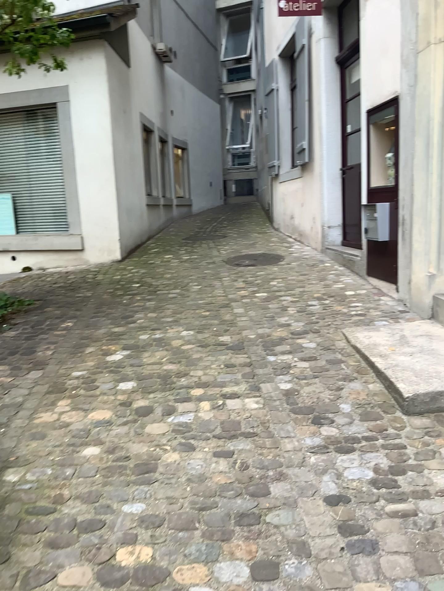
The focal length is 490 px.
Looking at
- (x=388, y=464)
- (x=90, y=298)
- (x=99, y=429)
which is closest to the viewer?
(x=388, y=464)

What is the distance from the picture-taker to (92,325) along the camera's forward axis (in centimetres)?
397

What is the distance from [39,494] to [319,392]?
1.49 metres

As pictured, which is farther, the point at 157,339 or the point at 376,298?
the point at 376,298

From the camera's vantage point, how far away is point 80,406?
8.79ft

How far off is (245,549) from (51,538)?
0.70 metres

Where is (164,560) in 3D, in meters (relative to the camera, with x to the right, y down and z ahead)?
(-0.19, 0.93, 1.68)

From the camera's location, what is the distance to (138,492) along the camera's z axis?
6.55ft

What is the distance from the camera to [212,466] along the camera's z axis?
215 centimetres

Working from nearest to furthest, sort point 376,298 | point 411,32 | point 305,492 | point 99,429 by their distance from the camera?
point 305,492 → point 99,429 → point 411,32 → point 376,298

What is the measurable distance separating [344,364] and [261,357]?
1.71ft

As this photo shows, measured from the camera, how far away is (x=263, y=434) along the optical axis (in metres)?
2.38

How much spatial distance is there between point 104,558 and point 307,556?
2.29 ft

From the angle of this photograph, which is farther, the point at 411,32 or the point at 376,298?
the point at 376,298

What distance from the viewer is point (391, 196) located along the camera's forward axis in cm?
448

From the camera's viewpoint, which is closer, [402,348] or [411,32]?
[402,348]

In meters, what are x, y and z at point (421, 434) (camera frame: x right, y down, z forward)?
(0.93, 0.67, 2.29)

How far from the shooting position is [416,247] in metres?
3.81

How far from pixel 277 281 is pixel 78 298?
76.5 inches

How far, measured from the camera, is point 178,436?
2367mm

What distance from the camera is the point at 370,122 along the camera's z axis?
14.7 feet

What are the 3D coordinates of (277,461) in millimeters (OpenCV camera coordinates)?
(248, 760, 2170)

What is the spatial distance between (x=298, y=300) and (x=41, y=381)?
221cm
